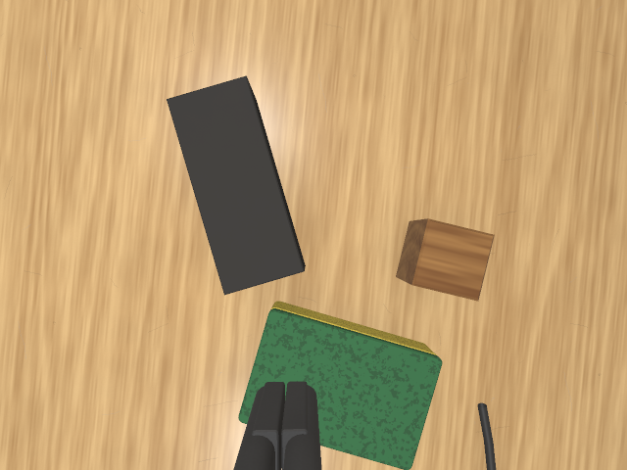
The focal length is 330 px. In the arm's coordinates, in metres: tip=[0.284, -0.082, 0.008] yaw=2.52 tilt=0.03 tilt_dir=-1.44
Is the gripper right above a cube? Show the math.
Cube: pixel (445, 258)
Where the gripper would land: (292, 361)
Error right in the picture ≈ 0.092 m
Error up in the picture ≈ 0.065 m
Picture right, in the arm's axes = (cos(yaw), sin(yaw)) = (cos(2.52), sin(2.52)) = (-0.813, 0.582)
Picture up, in the arm's axes = (-sin(yaw), cos(yaw)) = (-0.582, -0.813)
Move = error right × picture right + error up × picture up = 0.092 × (-0.813, 0.582) + 0.065 × (-0.582, -0.813) = (-0.113, 0.001) m
Goal = tip + move = (0.284, -0.082) + (-0.113, 0.001) = (0.171, -0.081) m
Distance to move = √((-0.113)² + 0.001²) = 0.113 m
Lined up (within 0.02 m)? 0.113 ≥ 0.02, so no
